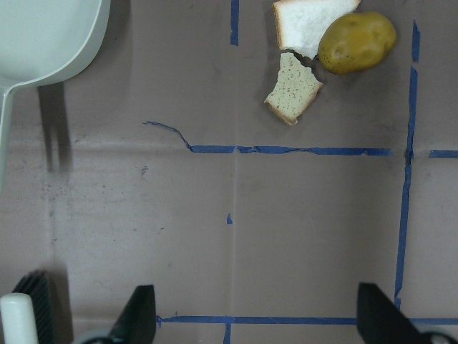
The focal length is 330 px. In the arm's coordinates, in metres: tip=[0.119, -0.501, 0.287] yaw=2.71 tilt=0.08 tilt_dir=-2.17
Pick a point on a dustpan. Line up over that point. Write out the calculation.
Dustpan: pixel (51, 39)
Going straight down, the gripper lands at: (237, 207)
Offset right in the image: about -0.235 m
Offset up in the image: about 0.224 m
Image right, in the arm's axes = (cos(yaw), sin(yaw)) = (cos(2.71), sin(2.71)) = (-0.908, 0.418)
Image up, in the arm's axes = (-sin(yaw), cos(yaw)) = (-0.418, -0.908)
Move = offset right * image right + offset up * image up = -0.235 * (-0.908, 0.418) + 0.224 * (-0.418, -0.908) = (0.120, -0.302) m
Target = tip + move = (0.119, -0.501) + (0.120, -0.302) = (0.239, -0.803) m
Length of the move = sqrt(0.120^2 + (-0.302)^2) = 0.325 m
Lined up already (within 0.02 m)? 0.325 >= 0.02, so no
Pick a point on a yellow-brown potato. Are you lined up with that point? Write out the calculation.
Yellow-brown potato: pixel (358, 39)
Going straight down, the gripper lands at: (237, 207)
Offset right in the image: about 0.140 m
Offset up in the image: about 0.199 m
Image right, in the arm's axes = (cos(yaw), sin(yaw)) = (cos(2.71), sin(2.71)) = (-0.908, 0.418)
Image up, in the arm's axes = (-sin(yaw), cos(yaw)) = (-0.418, -0.908)
Move = offset right * image right + offset up * image up = 0.140 * (-0.908, 0.418) + 0.199 * (-0.418, -0.908) = (-0.210, -0.122) m
Target = tip + move = (0.119, -0.501) + (-0.210, -0.122) = (-0.091, -0.623) m
Length of the move = sqrt((-0.210)^2 + (-0.122)^2) = 0.243 m
Lined up (within 0.02 m)? 0.243 >= 0.02, so no
